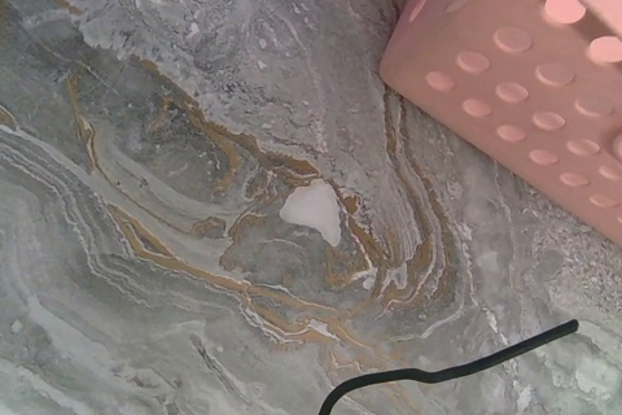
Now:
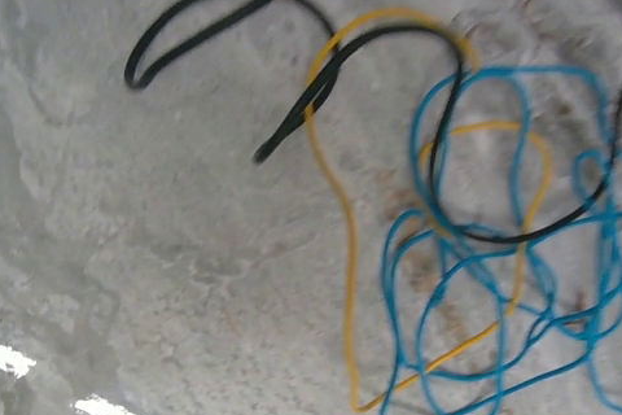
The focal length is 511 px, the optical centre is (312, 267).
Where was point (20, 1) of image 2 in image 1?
out of view
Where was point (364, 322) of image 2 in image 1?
out of view
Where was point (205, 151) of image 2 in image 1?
out of view
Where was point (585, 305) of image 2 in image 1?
out of view
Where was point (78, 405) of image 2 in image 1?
out of view
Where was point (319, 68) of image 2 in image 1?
out of view
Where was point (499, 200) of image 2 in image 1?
out of view
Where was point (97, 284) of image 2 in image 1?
out of view
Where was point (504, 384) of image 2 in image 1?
out of view
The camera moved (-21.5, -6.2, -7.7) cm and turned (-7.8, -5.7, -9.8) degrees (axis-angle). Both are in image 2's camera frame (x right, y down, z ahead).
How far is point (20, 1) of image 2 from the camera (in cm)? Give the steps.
In image 1: out of view, so can't triangulate
Depth ≈ 13.7 cm
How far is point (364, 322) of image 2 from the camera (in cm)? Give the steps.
In image 1: out of view, so can't triangulate
Depth ≈ 17.6 cm
